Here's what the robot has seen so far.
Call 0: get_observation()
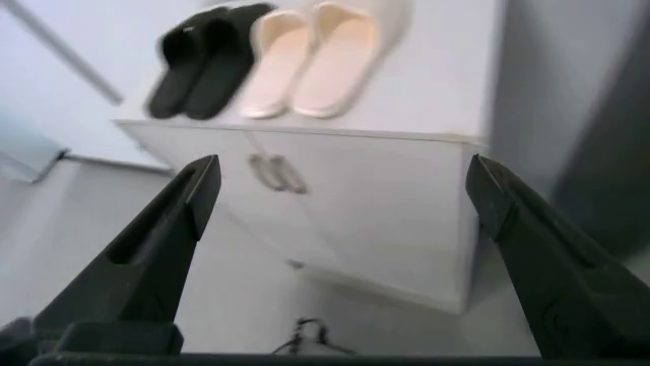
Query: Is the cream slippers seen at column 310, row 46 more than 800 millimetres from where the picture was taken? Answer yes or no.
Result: No.
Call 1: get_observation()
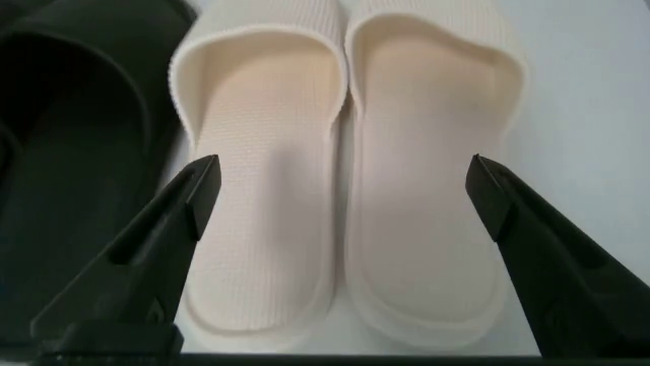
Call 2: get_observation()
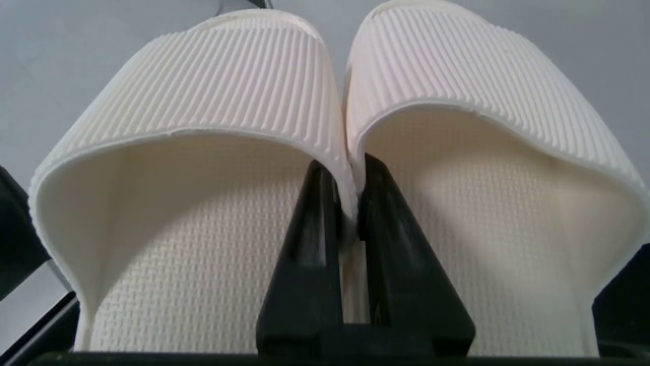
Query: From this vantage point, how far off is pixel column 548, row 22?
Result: 344 millimetres.
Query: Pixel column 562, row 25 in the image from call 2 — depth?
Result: 341 millimetres.
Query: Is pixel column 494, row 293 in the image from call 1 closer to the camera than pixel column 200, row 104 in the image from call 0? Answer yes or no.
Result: Yes.
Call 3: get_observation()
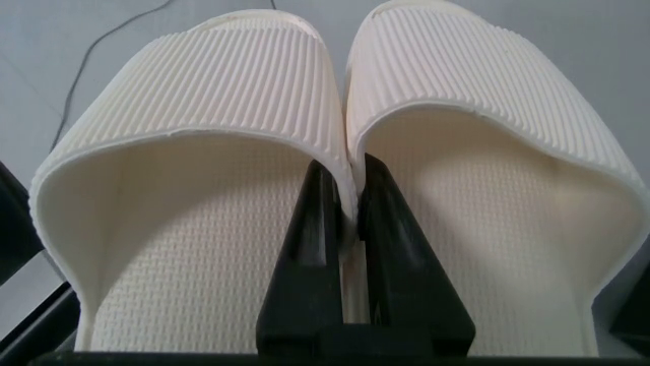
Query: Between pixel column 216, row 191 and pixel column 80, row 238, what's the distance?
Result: 58 millimetres.
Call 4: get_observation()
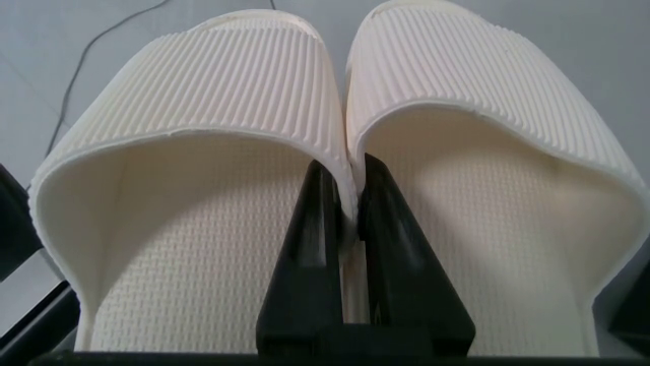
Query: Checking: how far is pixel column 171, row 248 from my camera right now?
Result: 150 millimetres.
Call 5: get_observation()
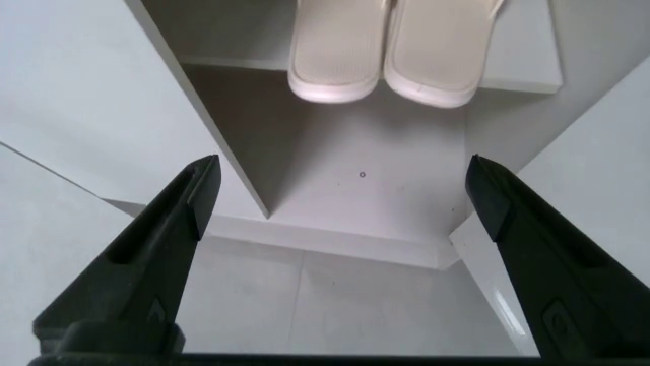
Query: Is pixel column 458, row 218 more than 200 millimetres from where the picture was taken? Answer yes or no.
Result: Yes.
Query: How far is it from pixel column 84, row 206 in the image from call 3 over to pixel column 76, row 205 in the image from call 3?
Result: 6 millimetres.
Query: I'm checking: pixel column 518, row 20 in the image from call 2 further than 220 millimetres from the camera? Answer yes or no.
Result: Yes.
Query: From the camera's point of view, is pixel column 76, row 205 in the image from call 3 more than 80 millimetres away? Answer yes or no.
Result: Yes.
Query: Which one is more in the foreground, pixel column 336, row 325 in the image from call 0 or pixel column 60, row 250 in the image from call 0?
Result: Pixel column 336, row 325 in the image from call 0.
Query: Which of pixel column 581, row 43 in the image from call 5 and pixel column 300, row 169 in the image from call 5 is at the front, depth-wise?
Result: Pixel column 581, row 43 in the image from call 5.
